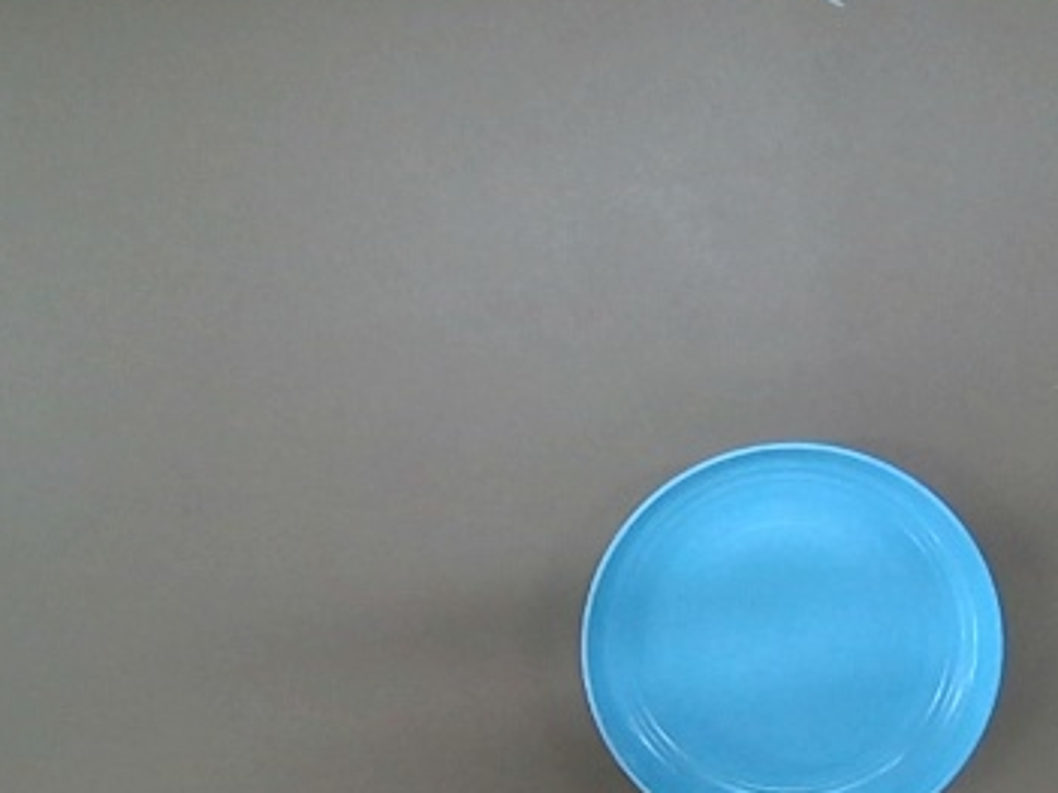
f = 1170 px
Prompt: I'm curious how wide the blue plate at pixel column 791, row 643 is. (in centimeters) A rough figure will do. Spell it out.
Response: nineteen centimetres

